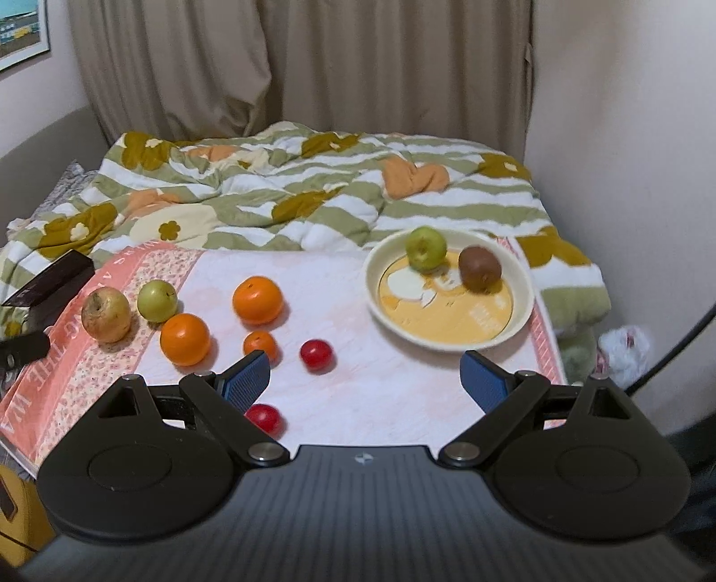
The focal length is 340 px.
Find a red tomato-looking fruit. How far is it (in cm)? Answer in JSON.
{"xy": [317, 352], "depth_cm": 31.3}
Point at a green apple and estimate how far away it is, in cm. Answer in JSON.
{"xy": [426, 247], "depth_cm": 39.1}
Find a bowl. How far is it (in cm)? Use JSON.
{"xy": [391, 249], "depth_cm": 42.3}
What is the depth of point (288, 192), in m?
0.944
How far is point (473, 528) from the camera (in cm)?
3.7
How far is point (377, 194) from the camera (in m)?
0.883
